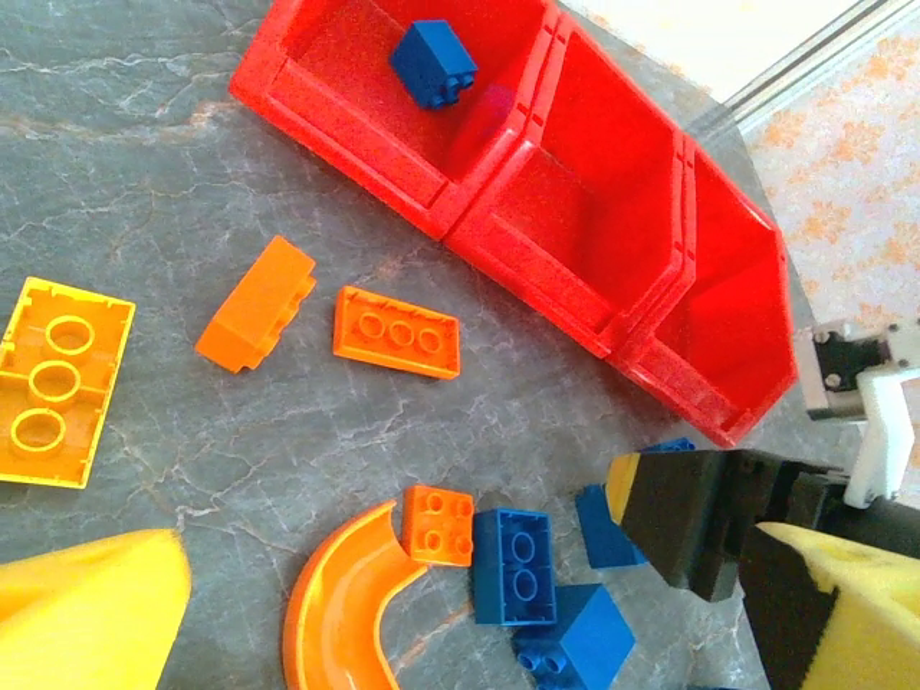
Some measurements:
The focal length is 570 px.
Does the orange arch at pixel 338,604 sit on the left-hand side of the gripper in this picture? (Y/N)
Y

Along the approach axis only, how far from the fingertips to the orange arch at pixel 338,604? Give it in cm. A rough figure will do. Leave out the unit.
8

